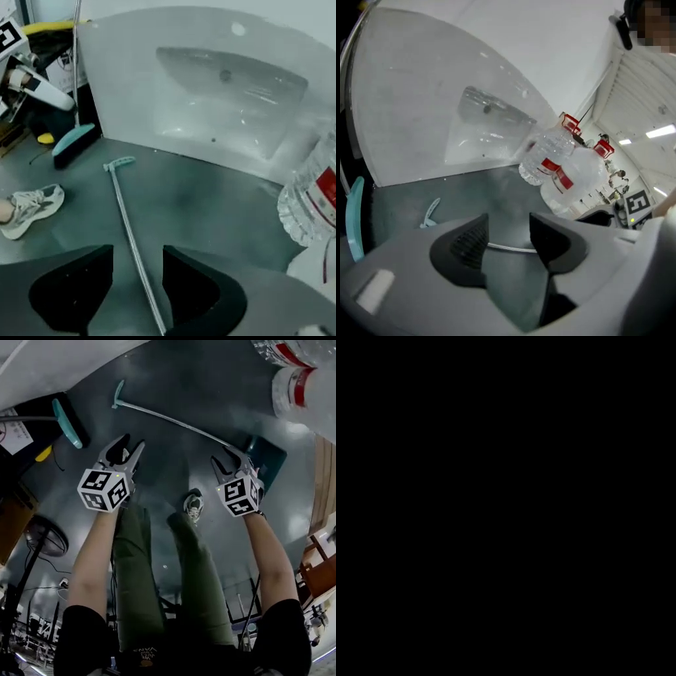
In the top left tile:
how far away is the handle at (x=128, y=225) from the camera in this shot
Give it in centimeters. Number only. 35.4
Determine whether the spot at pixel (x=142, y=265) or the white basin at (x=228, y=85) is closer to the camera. spot at pixel (x=142, y=265)
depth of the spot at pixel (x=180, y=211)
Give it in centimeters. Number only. 42.0
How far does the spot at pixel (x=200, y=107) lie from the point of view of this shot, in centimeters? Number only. 45.1
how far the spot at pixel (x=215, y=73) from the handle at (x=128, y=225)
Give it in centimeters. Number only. 49.5
